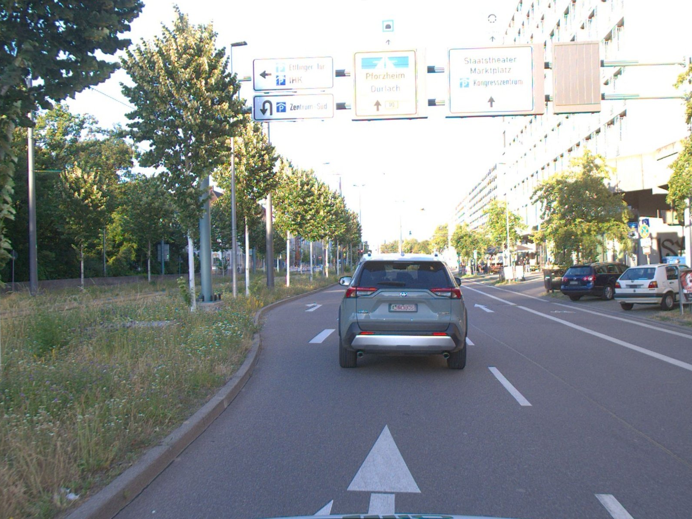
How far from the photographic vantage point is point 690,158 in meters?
18.2

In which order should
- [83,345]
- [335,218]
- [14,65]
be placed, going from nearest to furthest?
[14,65] → [83,345] → [335,218]

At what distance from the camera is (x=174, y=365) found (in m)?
8.90

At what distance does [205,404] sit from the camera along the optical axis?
7.24m

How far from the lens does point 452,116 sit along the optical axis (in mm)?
19862

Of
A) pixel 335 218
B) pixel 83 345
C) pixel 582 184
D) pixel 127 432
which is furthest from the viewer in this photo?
pixel 335 218

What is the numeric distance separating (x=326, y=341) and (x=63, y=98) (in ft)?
25.1

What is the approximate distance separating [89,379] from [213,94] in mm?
11338

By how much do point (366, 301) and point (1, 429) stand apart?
4.57 meters

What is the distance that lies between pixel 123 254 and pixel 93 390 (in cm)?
6941

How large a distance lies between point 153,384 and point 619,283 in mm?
18807

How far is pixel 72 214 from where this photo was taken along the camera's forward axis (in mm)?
37607

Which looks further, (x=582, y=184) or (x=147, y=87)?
(x=582, y=184)

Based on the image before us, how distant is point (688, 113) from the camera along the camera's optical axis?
17130mm

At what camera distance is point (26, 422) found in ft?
17.7

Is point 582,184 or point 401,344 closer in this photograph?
point 401,344

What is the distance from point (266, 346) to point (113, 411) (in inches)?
290

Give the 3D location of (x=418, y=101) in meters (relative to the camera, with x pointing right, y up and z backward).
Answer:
(2.07, 4.30, -19.92)

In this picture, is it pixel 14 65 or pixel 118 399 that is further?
pixel 14 65

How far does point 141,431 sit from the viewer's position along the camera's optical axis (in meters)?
5.77

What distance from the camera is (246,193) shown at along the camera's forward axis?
2747 centimetres

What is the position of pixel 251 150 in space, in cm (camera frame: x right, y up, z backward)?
(-364, 400, -2690)

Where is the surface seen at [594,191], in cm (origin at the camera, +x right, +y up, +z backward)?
(1138, 295, -3168)
